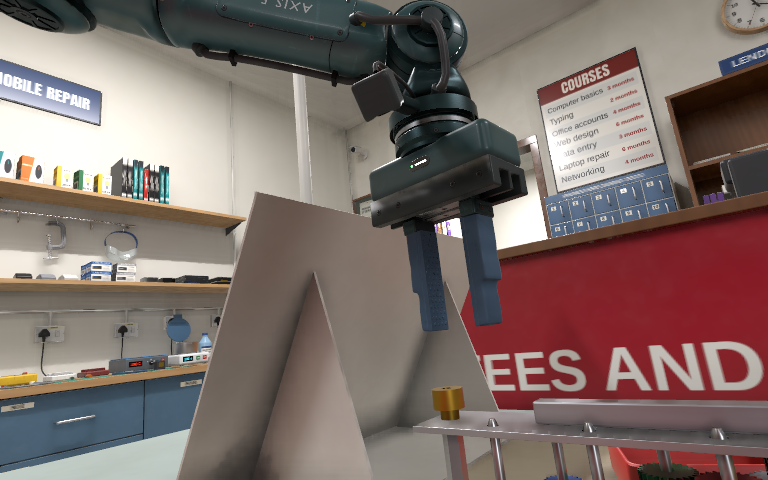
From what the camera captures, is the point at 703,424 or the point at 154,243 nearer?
the point at 703,424

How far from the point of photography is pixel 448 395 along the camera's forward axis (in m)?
0.288

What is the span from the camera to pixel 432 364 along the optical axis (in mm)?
612

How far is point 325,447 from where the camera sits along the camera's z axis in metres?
0.384

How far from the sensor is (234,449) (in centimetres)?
41.8

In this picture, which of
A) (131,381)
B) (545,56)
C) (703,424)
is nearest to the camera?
(703,424)

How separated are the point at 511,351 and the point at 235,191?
268.4 cm

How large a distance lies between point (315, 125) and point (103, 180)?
2.012 metres

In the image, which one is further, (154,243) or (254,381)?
(154,243)

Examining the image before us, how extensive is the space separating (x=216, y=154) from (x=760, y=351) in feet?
10.073

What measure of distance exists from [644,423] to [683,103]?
2.622 m

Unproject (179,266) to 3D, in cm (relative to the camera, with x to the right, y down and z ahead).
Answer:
(-127.2, 16.5, 264.1)

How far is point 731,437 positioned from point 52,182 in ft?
9.188

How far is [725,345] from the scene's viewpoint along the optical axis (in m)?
0.607

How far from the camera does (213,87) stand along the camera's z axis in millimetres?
3122

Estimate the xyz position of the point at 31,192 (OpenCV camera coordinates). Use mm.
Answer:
(-1679, -226, 2023)

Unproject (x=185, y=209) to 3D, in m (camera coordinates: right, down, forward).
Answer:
(-1.168, -0.179, 2.498)

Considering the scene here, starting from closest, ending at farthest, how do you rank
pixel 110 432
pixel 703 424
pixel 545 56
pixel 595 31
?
pixel 703 424, pixel 110 432, pixel 595 31, pixel 545 56

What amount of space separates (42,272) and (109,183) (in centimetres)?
53.7

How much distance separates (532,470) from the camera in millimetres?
403

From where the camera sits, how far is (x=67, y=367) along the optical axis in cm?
210.2

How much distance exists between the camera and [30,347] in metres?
2.010

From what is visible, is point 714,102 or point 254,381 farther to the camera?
point 714,102
